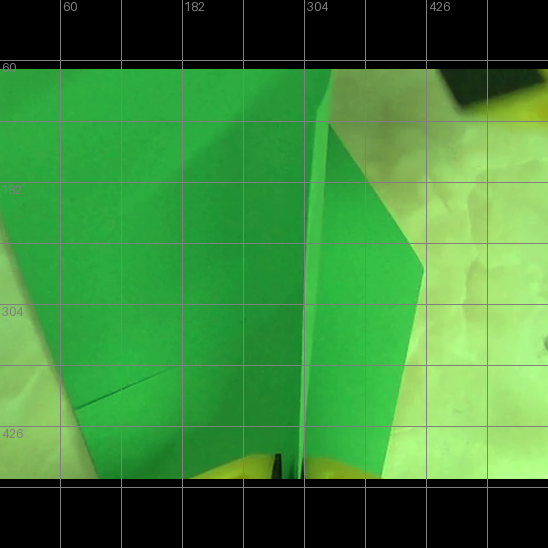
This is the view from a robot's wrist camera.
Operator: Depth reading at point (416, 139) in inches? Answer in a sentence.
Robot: That's 6.3 in.
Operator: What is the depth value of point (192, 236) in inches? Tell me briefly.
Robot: 5.2 in from the camera.
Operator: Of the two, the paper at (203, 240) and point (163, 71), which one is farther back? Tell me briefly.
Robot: Farther: point (163, 71)
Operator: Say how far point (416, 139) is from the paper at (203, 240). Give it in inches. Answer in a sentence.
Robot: I get 3.0 in.
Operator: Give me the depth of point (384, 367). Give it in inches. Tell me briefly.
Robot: 4.9 in, roughly.
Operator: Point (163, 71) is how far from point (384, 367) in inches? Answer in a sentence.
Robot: It's about 4.1 in.
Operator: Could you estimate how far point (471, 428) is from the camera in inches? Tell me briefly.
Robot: Approximately 4.8 in.
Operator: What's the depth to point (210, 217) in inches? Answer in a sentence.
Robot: The depth is 5.3 in.
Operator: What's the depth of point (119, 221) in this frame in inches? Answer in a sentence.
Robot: The camera is 5.1 in from point (119, 221).
